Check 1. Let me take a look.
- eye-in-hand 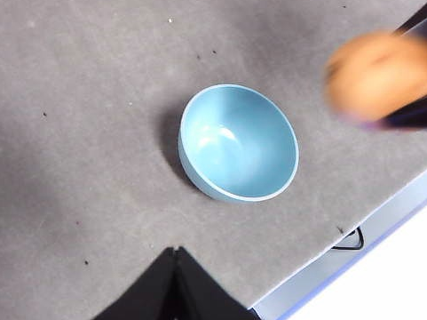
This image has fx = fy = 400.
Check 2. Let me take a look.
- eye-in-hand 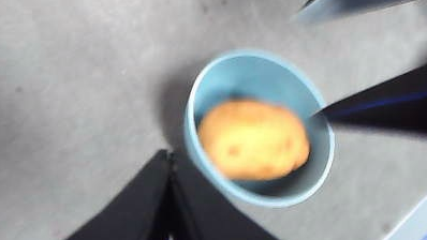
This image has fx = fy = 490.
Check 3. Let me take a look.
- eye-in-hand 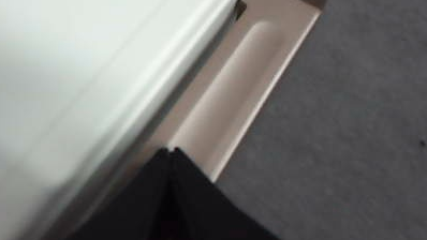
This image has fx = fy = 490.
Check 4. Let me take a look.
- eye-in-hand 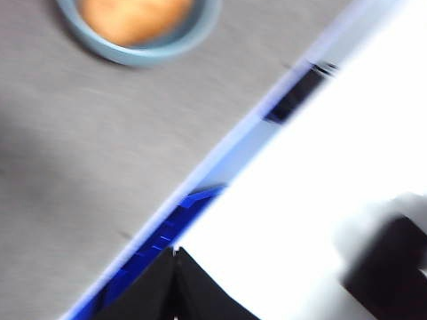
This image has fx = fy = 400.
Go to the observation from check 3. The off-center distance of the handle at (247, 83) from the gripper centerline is 2.3 cm to the right.
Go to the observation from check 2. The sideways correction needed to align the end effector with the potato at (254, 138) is 6.2 cm to the right.
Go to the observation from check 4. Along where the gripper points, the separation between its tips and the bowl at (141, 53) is 20.2 cm.
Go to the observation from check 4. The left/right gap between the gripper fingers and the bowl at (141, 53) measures 2.5 cm to the left.
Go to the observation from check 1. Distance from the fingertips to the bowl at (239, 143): 31.7 cm.
